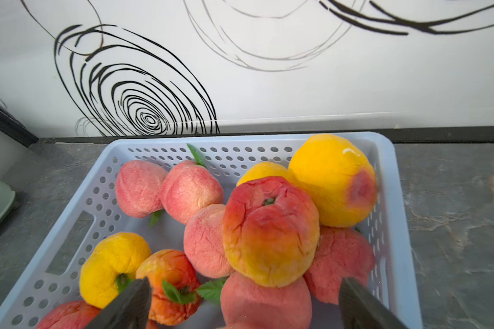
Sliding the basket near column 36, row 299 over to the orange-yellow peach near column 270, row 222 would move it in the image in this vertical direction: up.
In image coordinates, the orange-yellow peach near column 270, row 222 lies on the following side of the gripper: right.
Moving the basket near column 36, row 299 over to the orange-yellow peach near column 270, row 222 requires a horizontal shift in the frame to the right.
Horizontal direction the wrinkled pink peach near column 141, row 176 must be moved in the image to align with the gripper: right.
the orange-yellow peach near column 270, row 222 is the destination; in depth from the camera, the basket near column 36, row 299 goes closer
